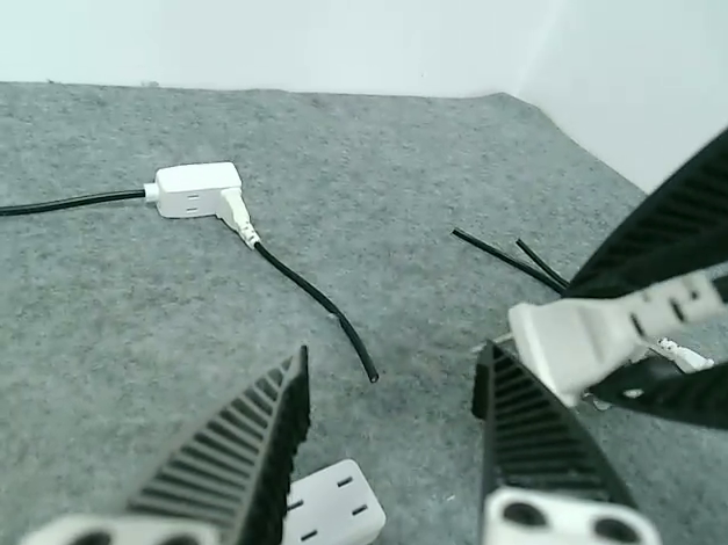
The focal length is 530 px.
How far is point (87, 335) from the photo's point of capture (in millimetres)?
220

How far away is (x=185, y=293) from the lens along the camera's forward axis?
25.1cm

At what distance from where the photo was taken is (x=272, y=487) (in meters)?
0.094

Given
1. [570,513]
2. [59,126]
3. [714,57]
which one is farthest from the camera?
[714,57]

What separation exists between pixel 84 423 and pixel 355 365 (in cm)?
11.6

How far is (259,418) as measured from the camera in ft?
0.327

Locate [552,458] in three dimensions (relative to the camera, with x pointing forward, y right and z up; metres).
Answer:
(0.090, 0.032, -0.031)

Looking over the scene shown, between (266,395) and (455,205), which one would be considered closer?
(266,395)

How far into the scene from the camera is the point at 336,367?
0.249 meters

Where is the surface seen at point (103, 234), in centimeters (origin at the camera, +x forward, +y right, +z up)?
(26.0, -13.0, 1.9)

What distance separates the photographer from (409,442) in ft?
0.773

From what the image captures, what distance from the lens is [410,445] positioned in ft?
0.769

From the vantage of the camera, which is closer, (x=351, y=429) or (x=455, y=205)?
(x=351, y=429)

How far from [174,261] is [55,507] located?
4.80 inches

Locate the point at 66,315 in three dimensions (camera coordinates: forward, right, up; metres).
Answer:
(0.223, -0.127, -0.019)

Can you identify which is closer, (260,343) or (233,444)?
(233,444)

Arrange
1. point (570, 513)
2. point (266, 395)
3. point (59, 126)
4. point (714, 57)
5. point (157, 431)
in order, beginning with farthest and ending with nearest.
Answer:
point (714, 57), point (59, 126), point (157, 431), point (266, 395), point (570, 513)

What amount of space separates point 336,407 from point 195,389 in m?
0.061

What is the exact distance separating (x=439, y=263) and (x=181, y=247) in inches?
6.00

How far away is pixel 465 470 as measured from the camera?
0.769ft

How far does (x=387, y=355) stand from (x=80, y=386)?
136 millimetres

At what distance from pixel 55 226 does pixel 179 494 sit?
0.219 meters

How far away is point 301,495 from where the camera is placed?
0.190 m
